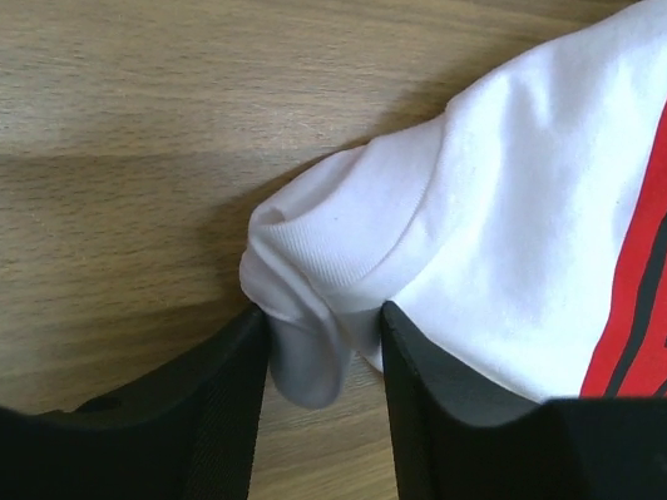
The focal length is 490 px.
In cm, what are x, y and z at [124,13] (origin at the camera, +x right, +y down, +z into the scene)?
(-5.4, -6.2, 12.8)

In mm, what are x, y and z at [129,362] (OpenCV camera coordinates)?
(-58, 32, 141)

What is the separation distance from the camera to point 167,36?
0.437ft

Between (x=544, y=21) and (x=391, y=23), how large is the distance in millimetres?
71

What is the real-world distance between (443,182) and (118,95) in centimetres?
9.2

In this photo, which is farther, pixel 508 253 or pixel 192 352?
pixel 508 253

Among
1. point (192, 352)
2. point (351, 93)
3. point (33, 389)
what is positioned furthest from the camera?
point (351, 93)

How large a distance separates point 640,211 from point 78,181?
162 millimetres

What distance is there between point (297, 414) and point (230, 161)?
0.284 feet

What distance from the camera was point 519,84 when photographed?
0.152 m

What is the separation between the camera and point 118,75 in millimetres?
130

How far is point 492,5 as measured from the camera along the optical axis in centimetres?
17.8

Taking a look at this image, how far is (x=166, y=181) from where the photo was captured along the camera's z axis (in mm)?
138

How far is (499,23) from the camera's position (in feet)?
0.593

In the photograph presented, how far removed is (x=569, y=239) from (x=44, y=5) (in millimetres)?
155

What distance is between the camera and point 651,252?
0.497 feet

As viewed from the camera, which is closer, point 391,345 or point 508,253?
point 391,345

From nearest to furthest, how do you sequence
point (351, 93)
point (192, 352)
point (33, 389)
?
point (192, 352)
point (33, 389)
point (351, 93)

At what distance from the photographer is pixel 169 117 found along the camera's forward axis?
0.136 m

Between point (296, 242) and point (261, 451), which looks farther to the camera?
point (261, 451)

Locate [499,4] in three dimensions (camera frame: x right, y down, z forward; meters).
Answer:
(0.062, -0.091, 0.180)

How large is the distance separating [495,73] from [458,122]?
0.080 feet

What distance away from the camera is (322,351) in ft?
0.492
